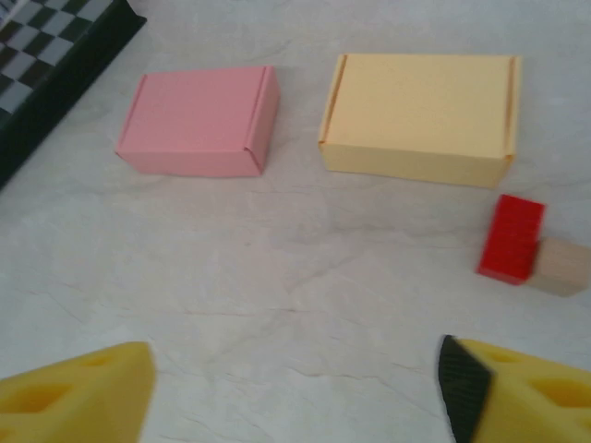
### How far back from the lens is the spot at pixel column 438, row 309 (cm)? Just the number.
27.9

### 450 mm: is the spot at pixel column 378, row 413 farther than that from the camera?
no

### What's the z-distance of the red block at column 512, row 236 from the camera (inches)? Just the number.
10.5

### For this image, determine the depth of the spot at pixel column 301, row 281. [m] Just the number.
0.313

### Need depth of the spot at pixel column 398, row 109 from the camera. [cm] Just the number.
30.7

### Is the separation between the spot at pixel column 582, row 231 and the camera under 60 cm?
yes

